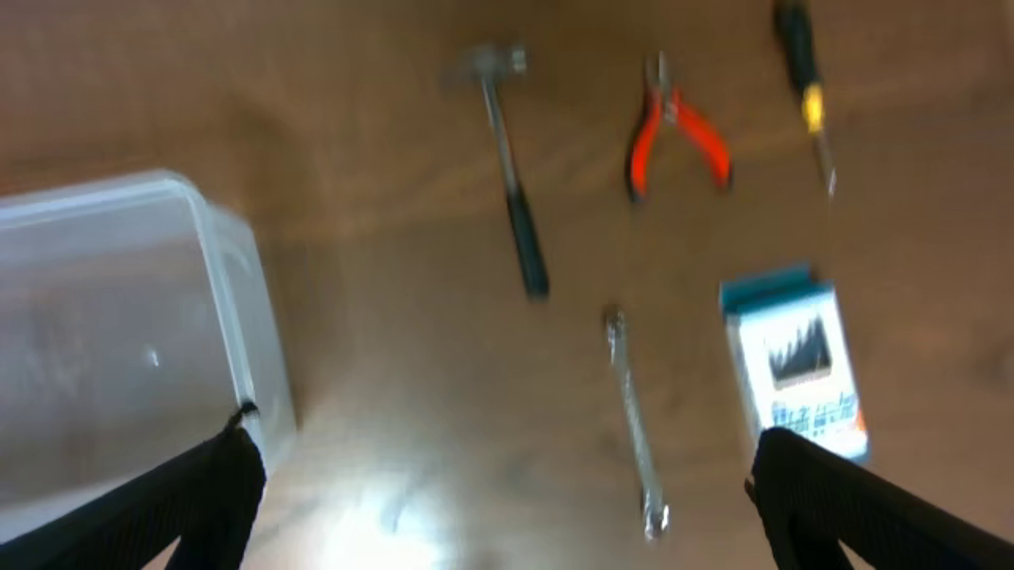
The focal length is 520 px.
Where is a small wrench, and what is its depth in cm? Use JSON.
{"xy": [653, 504], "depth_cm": 38.3}
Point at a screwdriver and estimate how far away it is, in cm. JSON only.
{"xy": [794, 30], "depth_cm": 38.2}
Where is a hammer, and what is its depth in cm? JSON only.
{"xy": [491, 64], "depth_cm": 37.7}
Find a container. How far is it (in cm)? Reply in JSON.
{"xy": [138, 333], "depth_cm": 35.5}
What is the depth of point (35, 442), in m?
0.348
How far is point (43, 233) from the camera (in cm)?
35.0
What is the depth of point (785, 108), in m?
0.397
